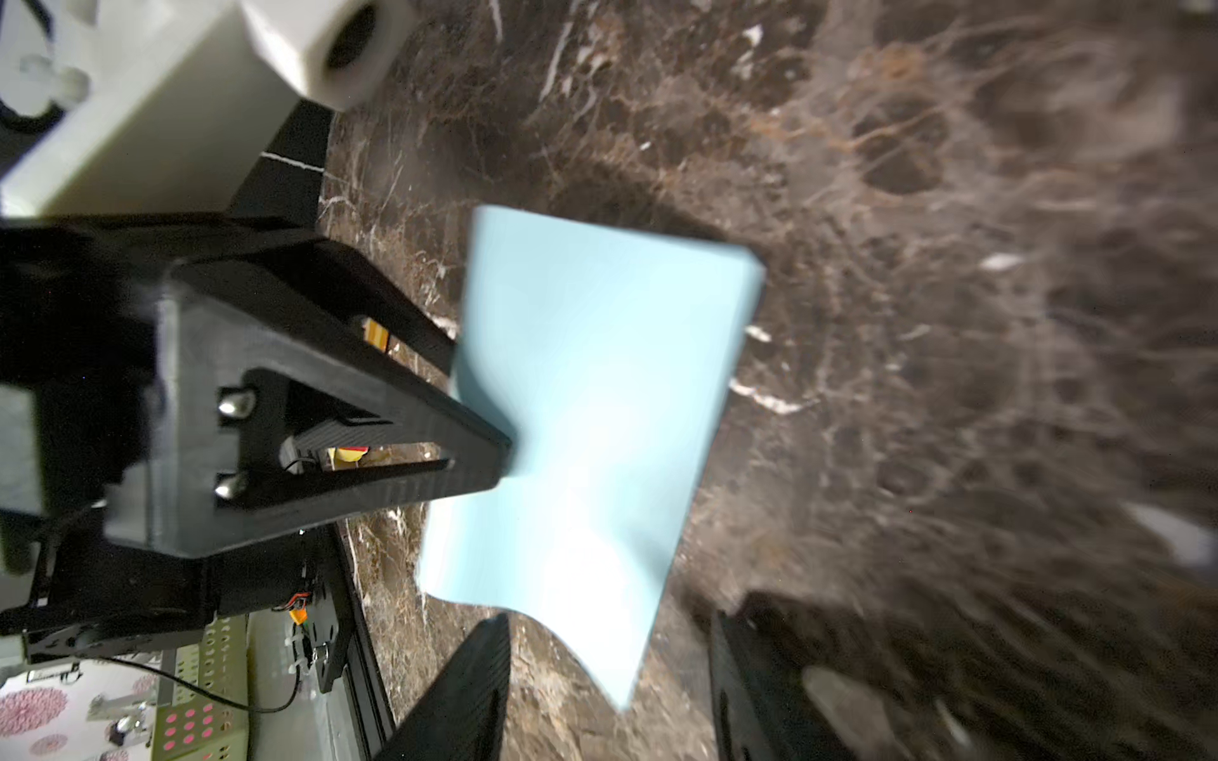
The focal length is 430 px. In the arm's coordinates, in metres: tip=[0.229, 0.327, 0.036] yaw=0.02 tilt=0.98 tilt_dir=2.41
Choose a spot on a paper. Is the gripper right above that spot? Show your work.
Paper: pixel (593, 370)
Spot straight below the gripper: (675, 608)
Offset right in the image: about -0.016 m
Offset up in the image: about 0.058 m
Image right, in the arm's axes = (cos(yaw), sin(yaw)) = (cos(0.02), sin(0.02)) = (1.000, 0.020)
Image up, in the arm's axes = (-sin(yaw), cos(yaw)) = (-0.020, 1.000)
Move = offset right * image right + offset up * image up = -0.016 * (1.000, 0.020) + 0.058 * (-0.020, 1.000) = (-0.017, 0.058) m
Target = tip + move = (0.229, 0.327) + (-0.017, 0.058) = (0.212, 0.385) m
Length of the move = sqrt((-0.017)^2 + 0.058^2) = 0.060 m
Lined up (within 0.02 m)? 0.060 >= 0.02, so no
